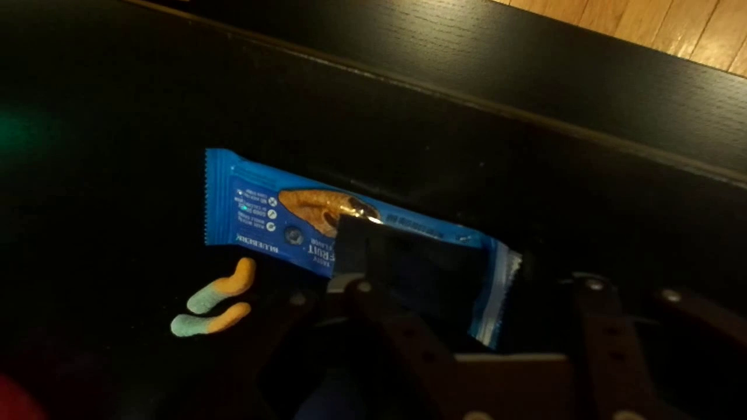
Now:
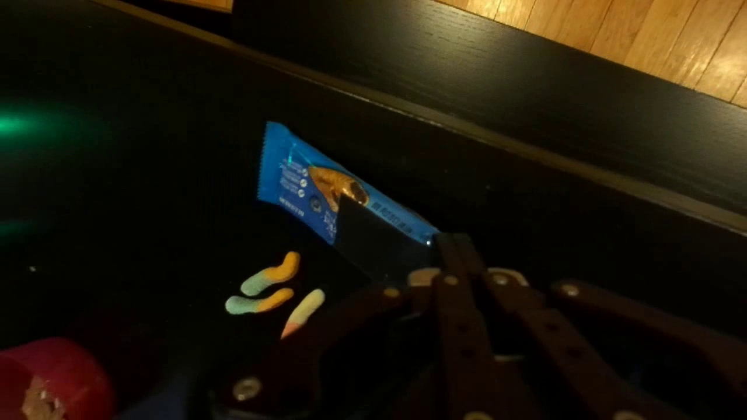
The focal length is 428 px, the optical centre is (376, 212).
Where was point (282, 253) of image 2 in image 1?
[234, 262]
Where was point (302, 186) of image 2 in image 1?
moved
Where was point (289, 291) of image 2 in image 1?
[245, 307]
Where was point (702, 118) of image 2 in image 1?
[706, 93]
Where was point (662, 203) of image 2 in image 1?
[707, 174]
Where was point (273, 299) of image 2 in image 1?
[227, 316]
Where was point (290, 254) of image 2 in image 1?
[243, 261]
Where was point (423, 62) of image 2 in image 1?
[400, 44]
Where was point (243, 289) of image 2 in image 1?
[189, 306]
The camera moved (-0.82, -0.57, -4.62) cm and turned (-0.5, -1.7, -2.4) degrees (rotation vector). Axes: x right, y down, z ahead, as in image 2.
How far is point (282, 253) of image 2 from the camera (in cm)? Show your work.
Same point in image 1: (234, 262)
Lens distortion: small
With the camera's turn undone = (234, 262) rotated by (0.5, 1.7, 2.4) degrees = (246, 252)
Parallax in x = 246 − 282 = -36 px
Pixels from centre = 246 − 376 = -130 px
Depth = (focal length × move right − pixels from centre × move ahead) ÷ parallax = (428 × (-0.82) − (-130) × (-4.62)) ÷ (-36) = (-350.96 − 600.6) ÷ (-36) = -951.56 ÷ (-36) = 26.4 cm
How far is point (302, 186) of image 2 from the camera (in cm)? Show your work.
Same point in image 1: it moved, so can't triangulate
Depth by eye ≈ 23.4 cm
